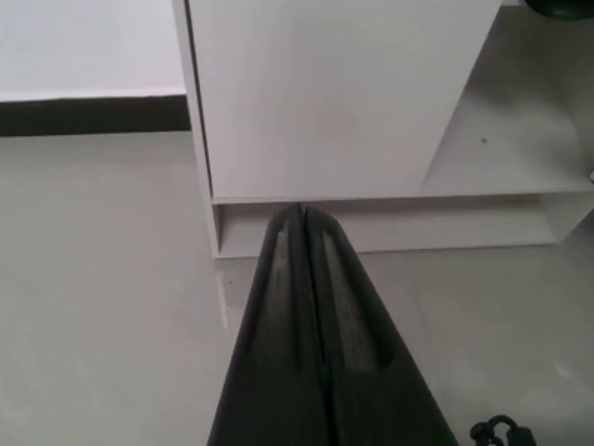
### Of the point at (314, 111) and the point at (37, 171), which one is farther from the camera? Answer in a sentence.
Of the point at (37, 171) and the point at (314, 111), the one with the larger depth is the point at (37, 171).

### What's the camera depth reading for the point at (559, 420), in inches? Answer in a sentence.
By my estimate, the point at (559, 420) is 21.5 in from the camera.

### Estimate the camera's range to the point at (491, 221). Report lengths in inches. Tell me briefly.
The point at (491, 221) is at a depth of 26.5 in.

